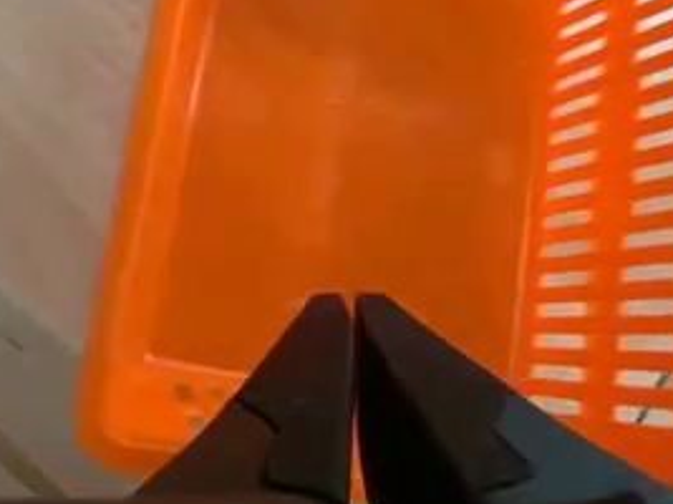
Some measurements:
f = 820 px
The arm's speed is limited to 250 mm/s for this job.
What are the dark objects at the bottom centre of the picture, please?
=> The gripper's fingers
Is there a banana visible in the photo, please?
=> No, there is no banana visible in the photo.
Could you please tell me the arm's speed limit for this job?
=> 250 mm/s
what is distance between point (182, 205) and the orange basket @ (429, 112)
Answer in centimeters.
=> 7.6cm.
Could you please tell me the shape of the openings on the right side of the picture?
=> The openings are narrow, elongated slots, roughly rectangular.
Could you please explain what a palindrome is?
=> A palindrome is a word or phrase that reads the same forwards and backwards, such as "level".
